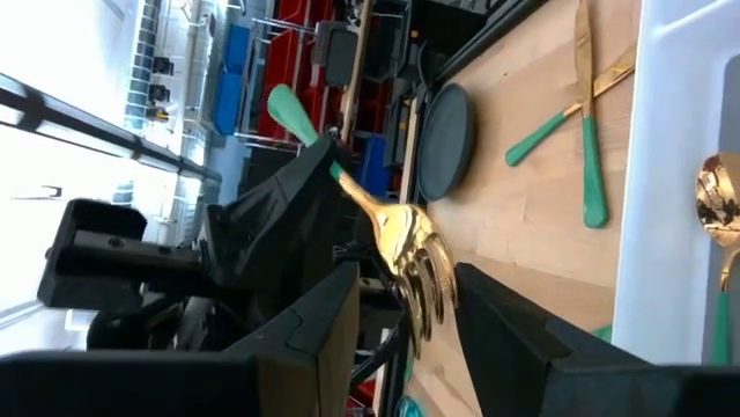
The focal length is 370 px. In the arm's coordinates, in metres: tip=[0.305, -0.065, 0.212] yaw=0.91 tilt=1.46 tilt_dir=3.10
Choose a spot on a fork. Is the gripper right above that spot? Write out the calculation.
Fork: pixel (407, 261)
Where the gripper would land: (425, 276)
Gap right in the image: about 0.000 m
Gap up in the image: about 0.004 m
Image right, in the arm's axes = (cos(yaw), sin(yaw)) = (cos(0.91), sin(0.91)) = (0.614, 0.790)
Image up, in the arm's axes = (-sin(yaw), cos(yaw)) = (-0.790, 0.614)
Move = gap right * image right + gap up * image up = 0.000 * (0.614, 0.790) + 0.004 * (-0.790, 0.614) = (-0.003, 0.002) m
Target = tip + move = (0.305, -0.065) + (-0.003, 0.002) = (0.302, -0.063) m
Distance to move = sqrt((-0.003)^2 + 0.002^2) = 0.004 m
Lined up (within 0.02 m)? 0.004 < 0.02, so yes
